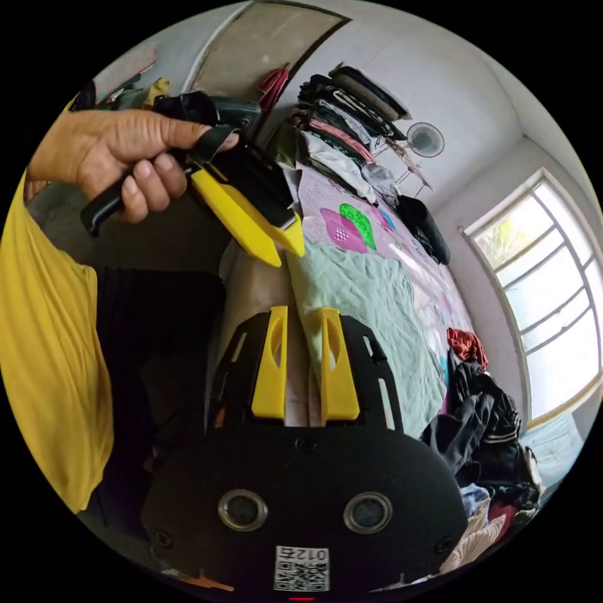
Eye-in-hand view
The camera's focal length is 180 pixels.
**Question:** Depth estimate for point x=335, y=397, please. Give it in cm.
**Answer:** 6.5cm.

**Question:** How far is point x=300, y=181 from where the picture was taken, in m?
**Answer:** 0.420m.

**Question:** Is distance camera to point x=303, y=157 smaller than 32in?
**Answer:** Yes.

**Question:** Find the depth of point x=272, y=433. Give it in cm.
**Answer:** 4.7cm.

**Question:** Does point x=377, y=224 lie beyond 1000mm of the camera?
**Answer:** No.

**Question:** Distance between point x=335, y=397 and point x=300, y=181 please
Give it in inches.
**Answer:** 20.6in.

